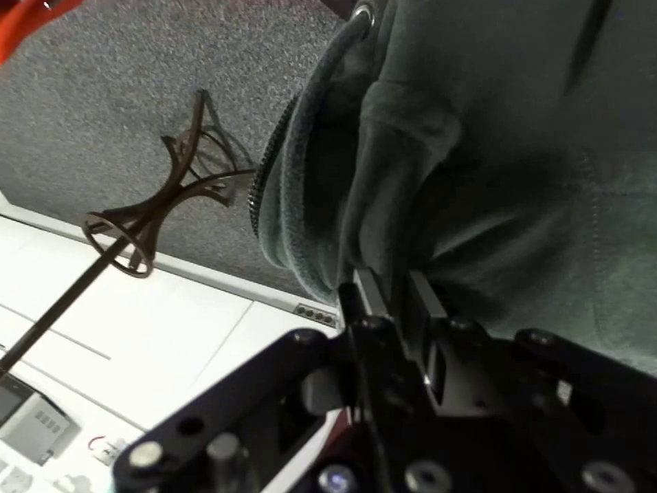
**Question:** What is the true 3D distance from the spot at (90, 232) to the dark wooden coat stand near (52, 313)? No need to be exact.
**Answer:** The direct distance between the spot at (90, 232) and the dark wooden coat stand near (52, 313) works out to 32 centimeters.

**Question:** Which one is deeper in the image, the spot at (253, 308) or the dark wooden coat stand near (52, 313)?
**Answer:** In terms of distance to the camera, between the dark wooden coat stand near (52, 313) and the spot at (253, 308) the larger belongs to the spot at (253, 308).

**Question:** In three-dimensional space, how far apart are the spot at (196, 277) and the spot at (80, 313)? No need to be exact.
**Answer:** In the real scene, the spot at (196, 277) and the spot at (80, 313) are separated by 61 centimeters, point to point.

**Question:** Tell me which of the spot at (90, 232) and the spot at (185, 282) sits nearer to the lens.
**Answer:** The nearer to the camera, of the spot at (90, 232) and the spot at (185, 282), is the spot at (90, 232).

